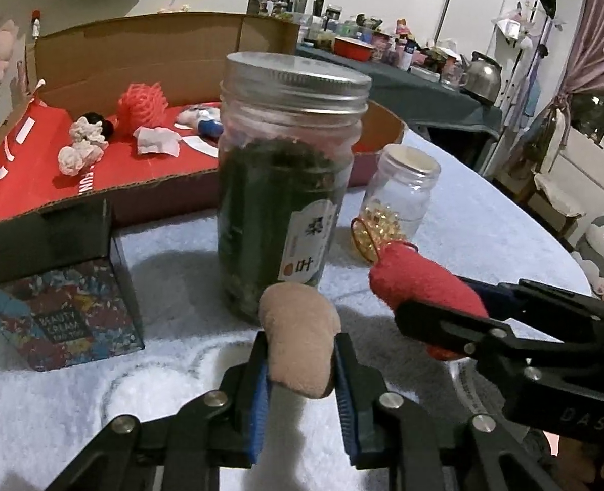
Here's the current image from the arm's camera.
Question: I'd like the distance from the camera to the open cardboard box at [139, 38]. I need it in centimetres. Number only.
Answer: 28.9

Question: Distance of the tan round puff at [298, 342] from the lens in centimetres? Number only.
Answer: 10.0

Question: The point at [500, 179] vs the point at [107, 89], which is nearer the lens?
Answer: point at [107, 89]

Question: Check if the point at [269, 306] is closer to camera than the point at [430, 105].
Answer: Yes

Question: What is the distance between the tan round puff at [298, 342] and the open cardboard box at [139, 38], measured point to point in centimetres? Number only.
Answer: 40.6

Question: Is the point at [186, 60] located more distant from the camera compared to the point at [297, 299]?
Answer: Yes

